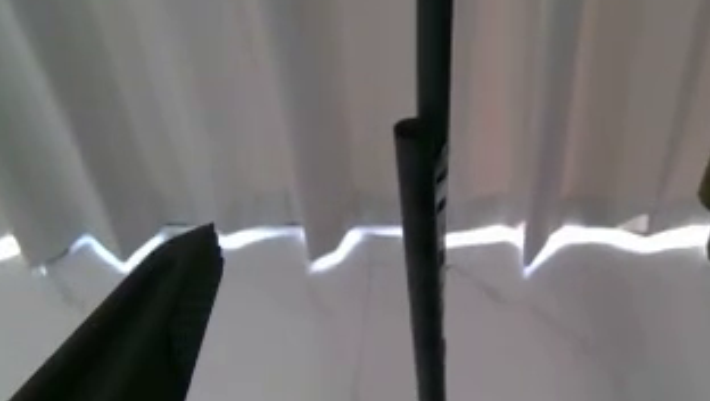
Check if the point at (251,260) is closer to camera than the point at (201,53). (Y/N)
N.
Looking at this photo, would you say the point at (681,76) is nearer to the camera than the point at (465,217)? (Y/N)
Y.
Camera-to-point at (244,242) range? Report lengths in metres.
Depth: 1.51 m.
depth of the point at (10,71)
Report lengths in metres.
1.29 m.
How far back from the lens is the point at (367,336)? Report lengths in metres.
About 1.32 m from the camera.
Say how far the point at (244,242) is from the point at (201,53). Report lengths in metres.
Around 0.41 m, point to point.
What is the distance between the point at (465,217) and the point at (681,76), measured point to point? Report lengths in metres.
Looks like 0.47 m.
